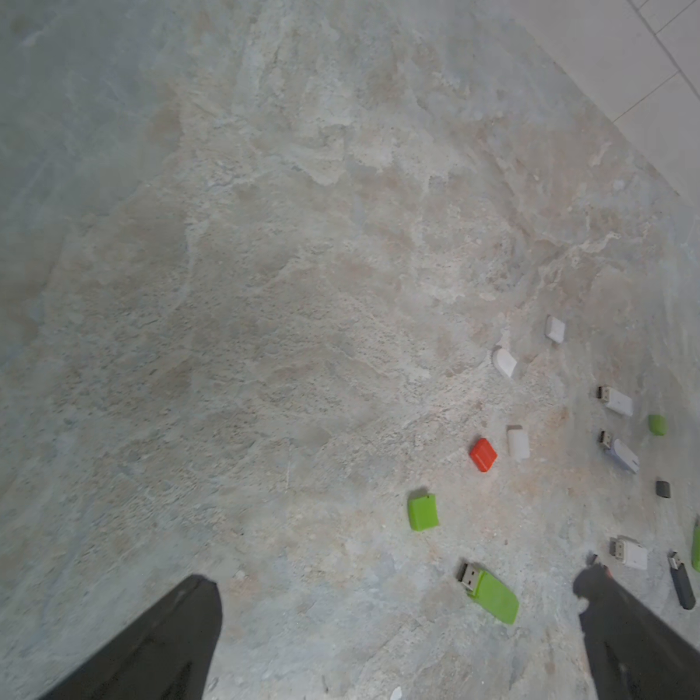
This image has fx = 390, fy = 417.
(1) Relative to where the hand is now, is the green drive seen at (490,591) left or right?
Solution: right
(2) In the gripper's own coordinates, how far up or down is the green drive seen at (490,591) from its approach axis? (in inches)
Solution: down: 5.8 in
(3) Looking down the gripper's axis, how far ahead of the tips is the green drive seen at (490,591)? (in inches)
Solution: 4.0 in
